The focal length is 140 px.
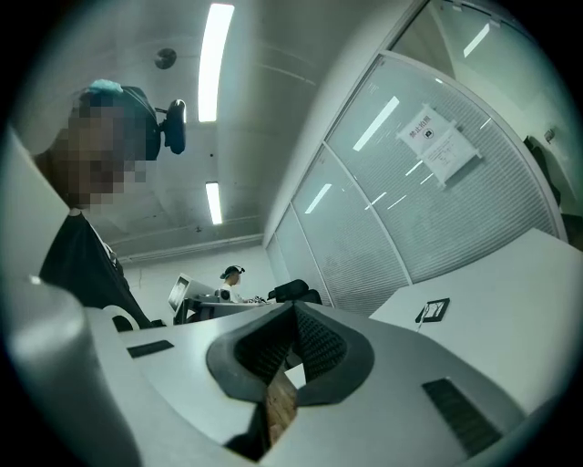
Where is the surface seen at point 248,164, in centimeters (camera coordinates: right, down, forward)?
(-96.9, -146.6, 264.8)

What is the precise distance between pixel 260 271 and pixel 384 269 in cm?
332.6

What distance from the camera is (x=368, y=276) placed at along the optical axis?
47.10 inches

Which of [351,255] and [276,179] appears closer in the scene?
[351,255]

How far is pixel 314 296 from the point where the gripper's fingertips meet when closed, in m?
1.348

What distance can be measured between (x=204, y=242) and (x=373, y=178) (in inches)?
166.59

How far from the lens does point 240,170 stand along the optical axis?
270.5 cm

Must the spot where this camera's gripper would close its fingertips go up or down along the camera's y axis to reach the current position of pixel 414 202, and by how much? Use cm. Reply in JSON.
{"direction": "up", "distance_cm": 27.8}

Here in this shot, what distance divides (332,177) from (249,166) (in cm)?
204.9

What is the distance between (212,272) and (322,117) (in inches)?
157.57

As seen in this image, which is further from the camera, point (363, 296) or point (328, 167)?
point (328, 167)

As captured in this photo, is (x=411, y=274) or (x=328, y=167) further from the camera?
(x=328, y=167)

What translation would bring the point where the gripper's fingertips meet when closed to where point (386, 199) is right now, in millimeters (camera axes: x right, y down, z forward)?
(735, -328, 846)

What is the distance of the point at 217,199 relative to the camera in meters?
2.233

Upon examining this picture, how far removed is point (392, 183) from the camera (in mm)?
886

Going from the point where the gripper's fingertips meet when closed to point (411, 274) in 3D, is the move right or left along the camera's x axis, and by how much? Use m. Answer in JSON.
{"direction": "right", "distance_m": 0.893}

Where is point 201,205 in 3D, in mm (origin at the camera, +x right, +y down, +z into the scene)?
(-2338, -722, 3074)

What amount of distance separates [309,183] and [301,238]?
0.855m

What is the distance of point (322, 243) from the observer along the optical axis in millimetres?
1751

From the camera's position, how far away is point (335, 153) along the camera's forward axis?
51.19 inches

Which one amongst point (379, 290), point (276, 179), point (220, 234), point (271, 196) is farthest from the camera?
point (220, 234)

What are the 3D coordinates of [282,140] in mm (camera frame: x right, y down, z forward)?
(-223, -1845, 2392)

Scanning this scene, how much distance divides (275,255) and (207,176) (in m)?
2.410

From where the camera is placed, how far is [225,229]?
3604 millimetres

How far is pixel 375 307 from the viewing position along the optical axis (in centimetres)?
114.2

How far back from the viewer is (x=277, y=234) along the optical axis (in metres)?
3.071

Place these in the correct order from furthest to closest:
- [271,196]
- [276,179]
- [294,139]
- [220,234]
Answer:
[220,234] > [271,196] > [276,179] > [294,139]
